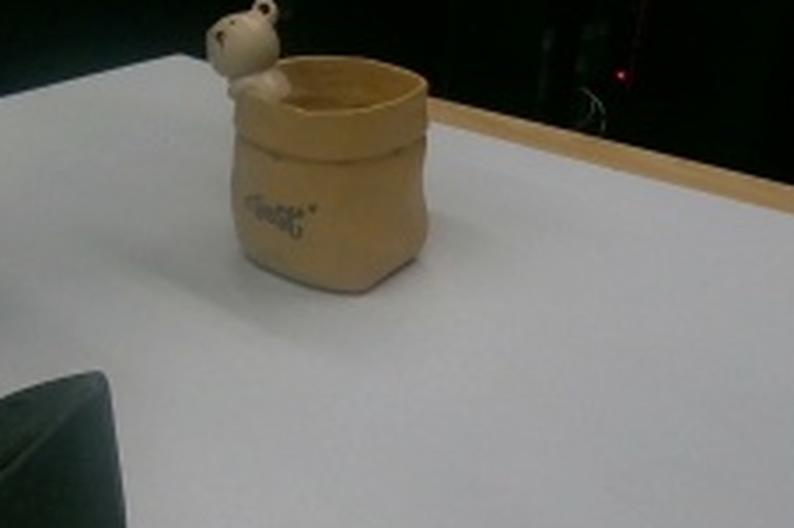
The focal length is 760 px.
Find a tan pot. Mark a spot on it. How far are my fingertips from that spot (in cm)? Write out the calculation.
Where the fingertips would meet: pixel (472, 414), depth ~ 11.2 cm
Tan pot: pixel (334, 145), depth ~ 27.8 cm
Forward = object depth - fingertip depth = 27.8 - 11.2 = 16.6 cm
Right of the fingertips ~ -3.7 cm
Down from the fingertips ~ -8.9 cm
Distance = sqrt(forward**2 + right**2 + down**2) = sqrt(16.6**2 + (-3.7)**2 + (-8.9)**2) = 19.2 cm
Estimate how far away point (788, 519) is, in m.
0.218
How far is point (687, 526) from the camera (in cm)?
21.6
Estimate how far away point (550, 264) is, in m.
0.341
